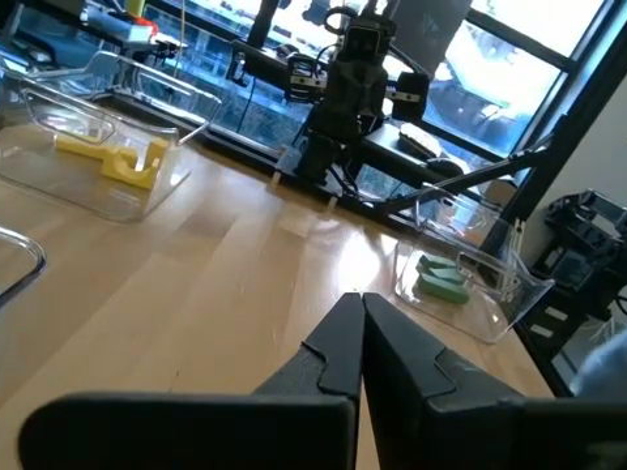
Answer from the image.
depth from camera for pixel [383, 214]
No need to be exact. approximately 31 inches
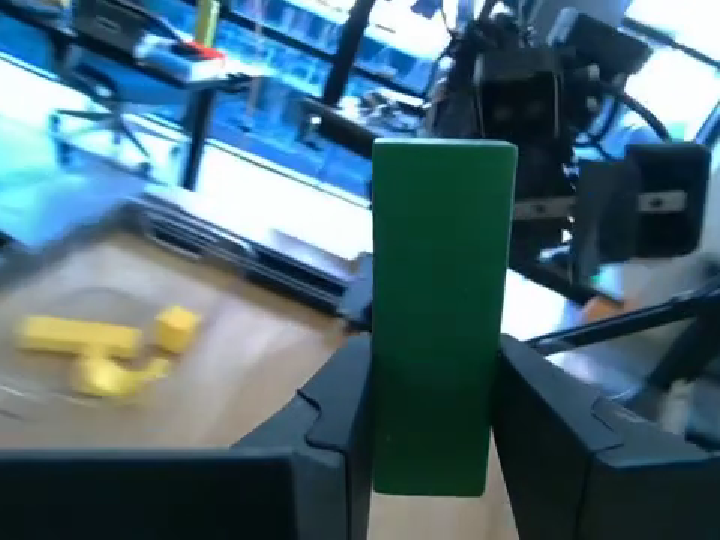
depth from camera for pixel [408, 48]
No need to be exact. approximately 118 inches
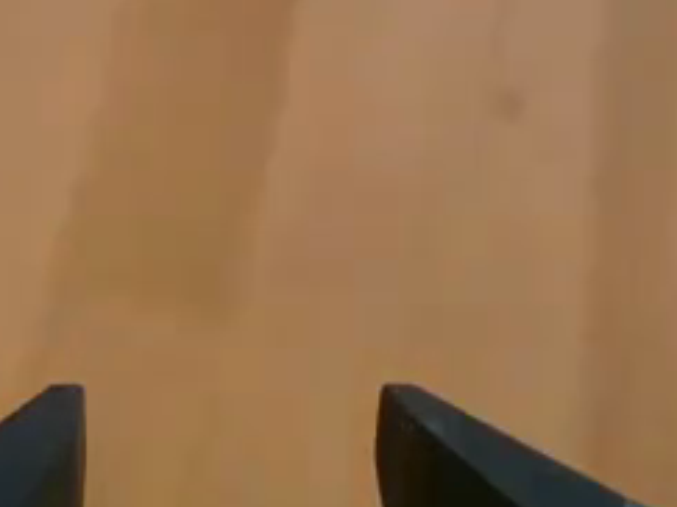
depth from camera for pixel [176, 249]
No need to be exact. approximately 10 inches
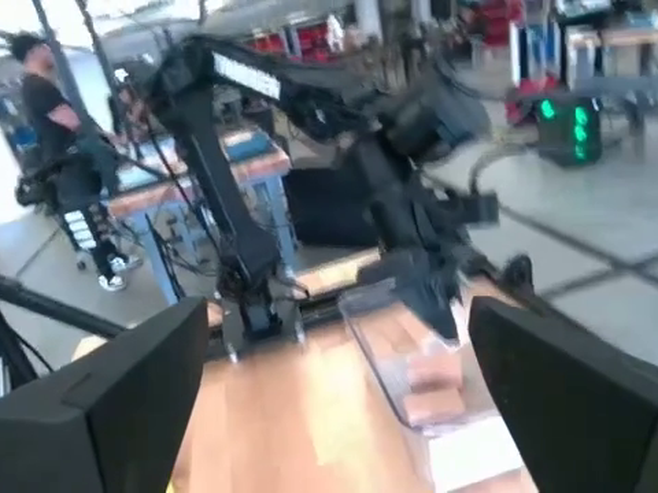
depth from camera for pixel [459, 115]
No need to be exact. approximately 15 inches
